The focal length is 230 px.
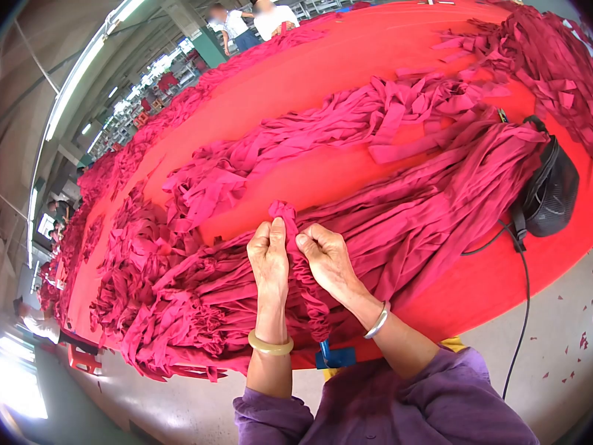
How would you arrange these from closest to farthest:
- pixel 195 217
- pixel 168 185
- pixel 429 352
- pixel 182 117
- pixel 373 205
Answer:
pixel 429 352, pixel 373 205, pixel 195 217, pixel 168 185, pixel 182 117

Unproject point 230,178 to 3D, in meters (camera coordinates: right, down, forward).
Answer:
(-0.191, -0.128, 0.632)

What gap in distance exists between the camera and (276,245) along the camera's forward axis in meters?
0.29

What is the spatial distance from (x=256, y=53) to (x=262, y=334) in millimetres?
1767

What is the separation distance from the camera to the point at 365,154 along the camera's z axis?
515 mm

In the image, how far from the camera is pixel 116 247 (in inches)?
33.70

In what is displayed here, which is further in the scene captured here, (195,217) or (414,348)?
(195,217)

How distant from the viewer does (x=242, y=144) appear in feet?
2.25

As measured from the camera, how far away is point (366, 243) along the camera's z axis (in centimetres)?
36.9

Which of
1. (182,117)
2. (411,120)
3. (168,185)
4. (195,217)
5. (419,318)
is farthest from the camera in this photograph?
(182,117)

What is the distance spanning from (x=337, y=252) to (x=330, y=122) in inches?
15.91

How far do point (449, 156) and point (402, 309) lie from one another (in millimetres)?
304

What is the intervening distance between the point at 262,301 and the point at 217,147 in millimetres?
674

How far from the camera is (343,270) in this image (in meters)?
0.27

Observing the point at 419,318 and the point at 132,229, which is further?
the point at 132,229

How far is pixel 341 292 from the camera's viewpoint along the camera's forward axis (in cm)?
27.1

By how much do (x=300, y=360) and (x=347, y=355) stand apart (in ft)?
0.29

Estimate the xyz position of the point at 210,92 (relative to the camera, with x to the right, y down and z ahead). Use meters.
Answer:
(-0.663, -0.996, 1.455)

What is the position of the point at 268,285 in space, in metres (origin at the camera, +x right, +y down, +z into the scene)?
(-0.037, 0.082, 0.286)

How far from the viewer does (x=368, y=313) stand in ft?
0.87

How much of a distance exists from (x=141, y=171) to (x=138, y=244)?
3.331 feet

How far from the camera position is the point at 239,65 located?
1388mm

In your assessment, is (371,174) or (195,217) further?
(195,217)
